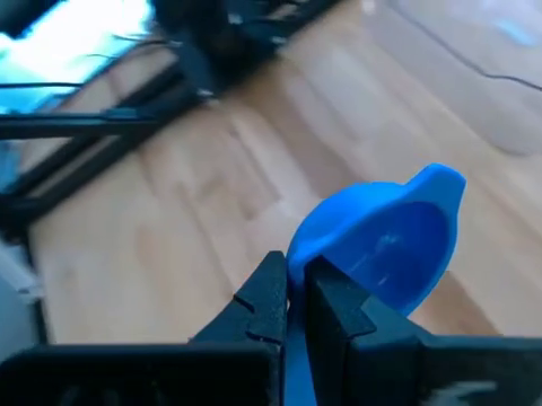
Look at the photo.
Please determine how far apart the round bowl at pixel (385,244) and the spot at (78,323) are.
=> approximately 41.0cm
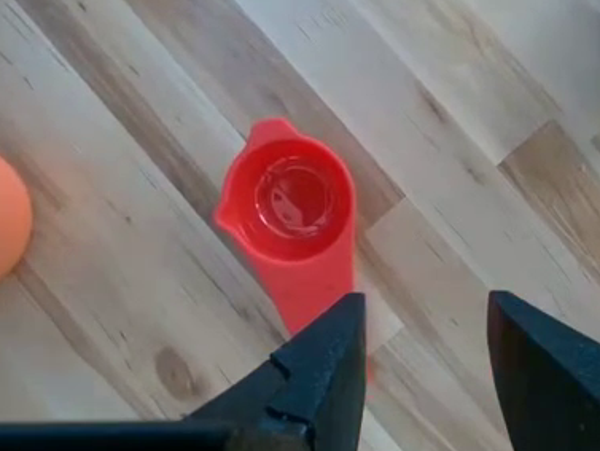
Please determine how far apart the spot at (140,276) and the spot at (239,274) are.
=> approximately 5.4cm
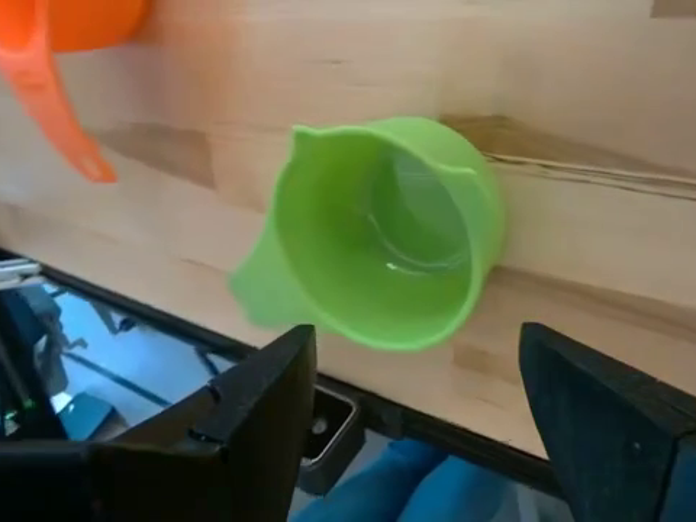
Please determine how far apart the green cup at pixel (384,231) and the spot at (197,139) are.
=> approximately 11.7cm
